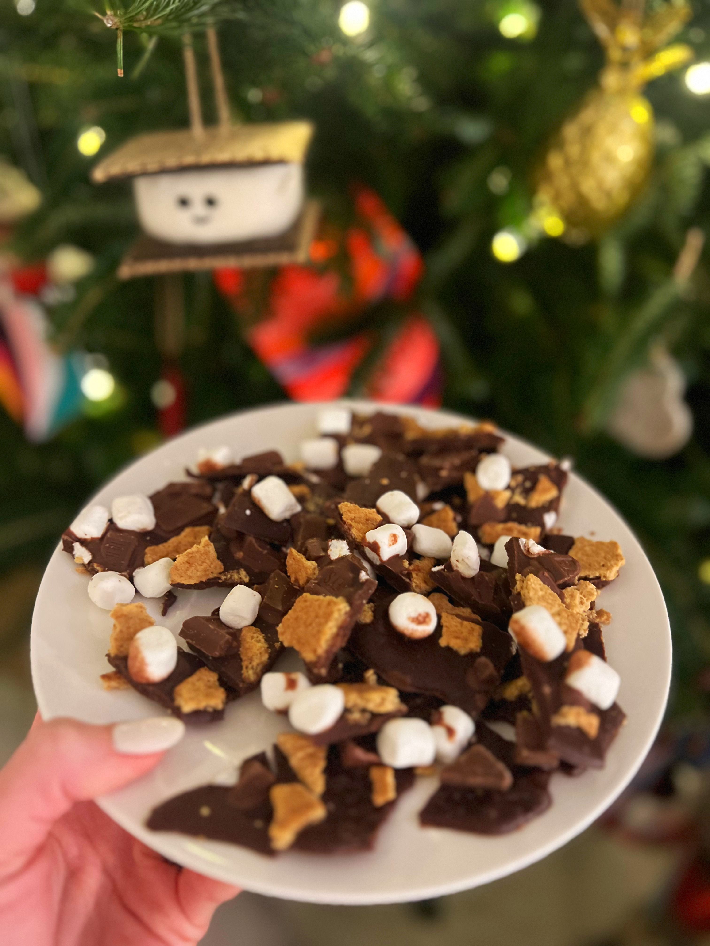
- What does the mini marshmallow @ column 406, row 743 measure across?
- 1.5 cm.
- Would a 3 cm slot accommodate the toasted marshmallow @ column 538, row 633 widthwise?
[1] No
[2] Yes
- 2
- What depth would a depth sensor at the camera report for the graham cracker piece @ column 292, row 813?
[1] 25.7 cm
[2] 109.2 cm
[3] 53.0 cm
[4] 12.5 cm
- 1
